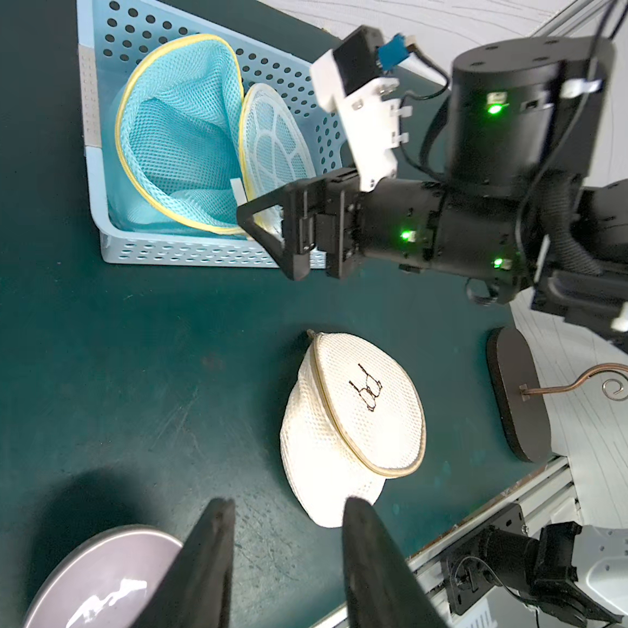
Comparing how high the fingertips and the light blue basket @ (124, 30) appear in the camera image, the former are lower.
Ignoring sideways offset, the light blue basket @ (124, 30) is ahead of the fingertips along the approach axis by 341 millimetres.
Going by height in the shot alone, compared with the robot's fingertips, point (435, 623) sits lower.
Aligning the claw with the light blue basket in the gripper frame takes 149 millimetres to the left and 153 millimetres up.
